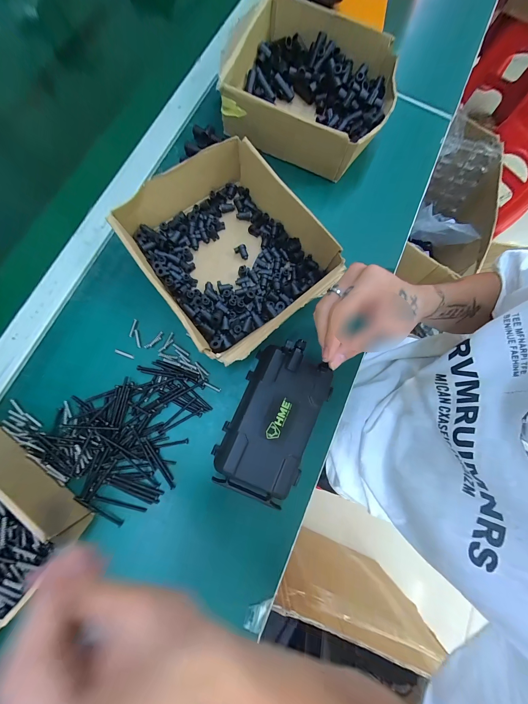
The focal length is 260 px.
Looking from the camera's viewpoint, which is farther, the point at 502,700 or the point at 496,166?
the point at 496,166

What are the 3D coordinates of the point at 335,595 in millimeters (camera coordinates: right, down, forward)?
(161, 544, 572)

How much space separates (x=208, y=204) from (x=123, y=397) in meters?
0.29

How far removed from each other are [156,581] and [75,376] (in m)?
0.26

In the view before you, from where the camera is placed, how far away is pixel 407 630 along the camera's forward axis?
564 mm

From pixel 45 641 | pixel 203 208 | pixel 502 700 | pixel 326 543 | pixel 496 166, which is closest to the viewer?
pixel 45 641

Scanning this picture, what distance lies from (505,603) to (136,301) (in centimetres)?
47.9

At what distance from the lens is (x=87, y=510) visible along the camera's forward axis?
0.953ft

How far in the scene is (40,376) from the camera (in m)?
0.32

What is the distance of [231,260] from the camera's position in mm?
369

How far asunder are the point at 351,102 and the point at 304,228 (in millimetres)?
249

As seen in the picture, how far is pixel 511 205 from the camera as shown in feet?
3.27

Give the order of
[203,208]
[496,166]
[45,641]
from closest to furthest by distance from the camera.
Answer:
[45,641] < [203,208] < [496,166]

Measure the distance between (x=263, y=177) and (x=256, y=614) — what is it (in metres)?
0.53

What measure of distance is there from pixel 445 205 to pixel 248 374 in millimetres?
774

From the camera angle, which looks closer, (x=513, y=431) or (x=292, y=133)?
(x=513, y=431)

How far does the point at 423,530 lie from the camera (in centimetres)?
30.9

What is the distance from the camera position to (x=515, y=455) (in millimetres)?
214

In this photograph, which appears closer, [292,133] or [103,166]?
[292,133]

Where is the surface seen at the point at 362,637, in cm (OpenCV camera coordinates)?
(18.6, 54.0, 48.4)

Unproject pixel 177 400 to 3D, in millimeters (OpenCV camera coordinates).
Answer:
(-111, 62, 329)

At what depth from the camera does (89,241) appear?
36.4 centimetres

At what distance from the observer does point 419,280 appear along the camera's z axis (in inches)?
22.86
